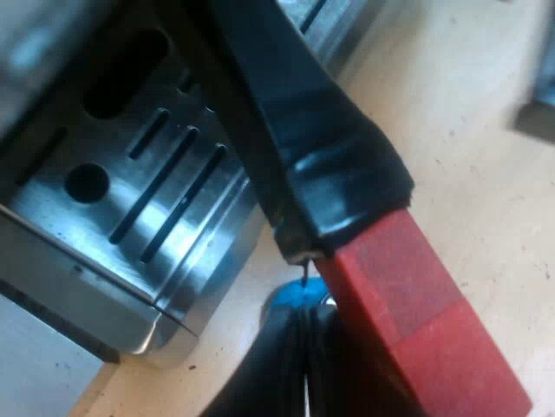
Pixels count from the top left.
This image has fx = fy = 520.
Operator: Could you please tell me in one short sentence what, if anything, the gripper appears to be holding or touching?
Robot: The gripper appears to be touching a red, block-like object.
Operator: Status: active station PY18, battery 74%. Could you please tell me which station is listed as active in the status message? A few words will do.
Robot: Station PY18
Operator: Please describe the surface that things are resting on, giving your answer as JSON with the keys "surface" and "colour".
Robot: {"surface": "flat tabletop or counter with dark specks", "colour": "pale beige"}
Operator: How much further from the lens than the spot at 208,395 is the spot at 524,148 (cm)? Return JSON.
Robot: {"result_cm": 6.7}
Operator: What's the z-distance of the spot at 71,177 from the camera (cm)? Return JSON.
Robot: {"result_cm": 23.5}
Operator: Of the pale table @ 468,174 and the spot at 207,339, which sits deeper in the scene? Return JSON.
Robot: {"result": "pale table @ 468,174"}
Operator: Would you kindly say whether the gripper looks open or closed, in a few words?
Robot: Hard to tell from this view.
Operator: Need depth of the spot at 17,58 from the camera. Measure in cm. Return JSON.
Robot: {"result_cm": 23.9}
